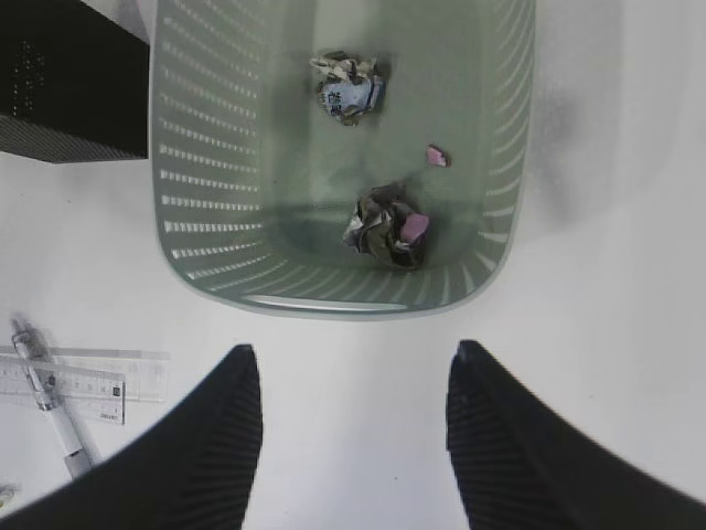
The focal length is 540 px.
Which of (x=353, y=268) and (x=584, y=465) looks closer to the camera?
(x=584, y=465)

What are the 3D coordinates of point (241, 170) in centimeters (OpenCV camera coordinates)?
(-6.2, -4.1, 29.7)

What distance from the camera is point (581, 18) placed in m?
0.28

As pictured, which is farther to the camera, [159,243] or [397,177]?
[397,177]

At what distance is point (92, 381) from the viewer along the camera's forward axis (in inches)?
13.38

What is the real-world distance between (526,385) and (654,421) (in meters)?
0.06

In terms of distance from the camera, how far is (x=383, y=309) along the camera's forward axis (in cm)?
21.0

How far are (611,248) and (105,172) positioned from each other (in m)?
0.30

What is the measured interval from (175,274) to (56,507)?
0.17 m

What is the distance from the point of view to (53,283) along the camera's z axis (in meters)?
0.35

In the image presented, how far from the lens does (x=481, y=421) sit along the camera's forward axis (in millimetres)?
94

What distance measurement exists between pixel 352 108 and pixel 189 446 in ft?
0.79

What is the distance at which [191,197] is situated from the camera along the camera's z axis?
0.25m

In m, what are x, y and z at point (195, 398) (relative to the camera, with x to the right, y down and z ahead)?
(-0.027, 0.026, 0.092)

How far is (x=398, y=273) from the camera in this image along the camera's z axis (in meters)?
0.29

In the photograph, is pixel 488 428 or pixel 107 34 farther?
pixel 107 34

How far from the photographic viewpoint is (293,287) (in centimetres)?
25.2

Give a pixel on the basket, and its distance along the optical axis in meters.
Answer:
(343, 154), 0.305 meters
